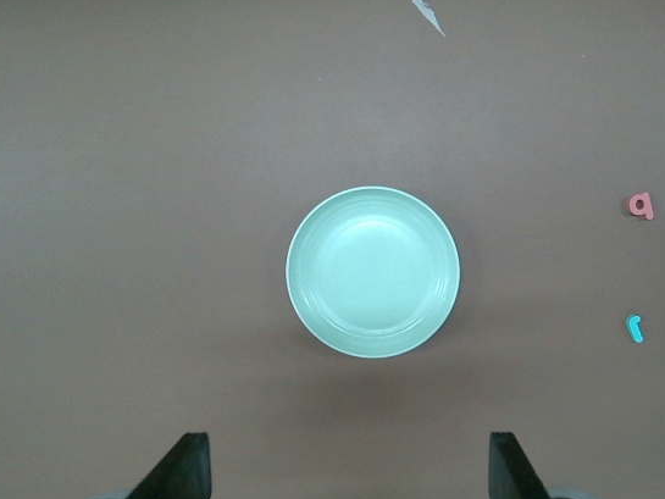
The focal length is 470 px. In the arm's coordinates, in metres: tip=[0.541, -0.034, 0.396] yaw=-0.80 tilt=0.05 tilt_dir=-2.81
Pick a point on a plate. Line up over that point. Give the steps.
Plate: pixel (372, 273)
Spot straight below the gripper: (379, 272)
Error right in the picture ≈ -0.008 m
Error up in the picture ≈ -0.002 m
Picture right, in the arm's axes = (cos(yaw), sin(yaw)) = (cos(-0.80), sin(-0.80)) = (0.697, -0.717)
Picture up, in the arm's axes = (-sin(yaw), cos(yaw)) = (0.717, 0.697)
Move = error right * picture right + error up * picture up = -0.008 * (0.697, -0.717) + (-0.002) * (0.717, 0.697) = (-0.007, 0.004) m
Target = tip + move = (0.541, -0.034) + (-0.007, 0.004) = (0.534, -0.030) m
Length of the move = sqrt((-0.007)^2 + 0.004^2) = 0.008 m
Lined up before the move (within 0.02 m)? 0.008 < 0.02, so yes
